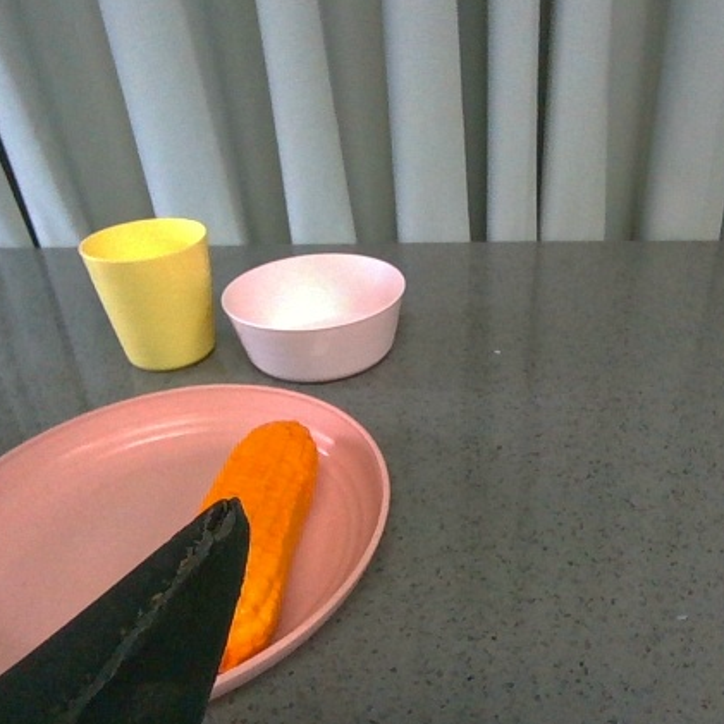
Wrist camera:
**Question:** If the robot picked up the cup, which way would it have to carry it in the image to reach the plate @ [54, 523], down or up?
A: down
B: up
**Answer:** A

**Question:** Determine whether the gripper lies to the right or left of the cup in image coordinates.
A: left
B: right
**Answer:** B

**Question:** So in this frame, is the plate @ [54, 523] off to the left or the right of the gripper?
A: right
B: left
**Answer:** B

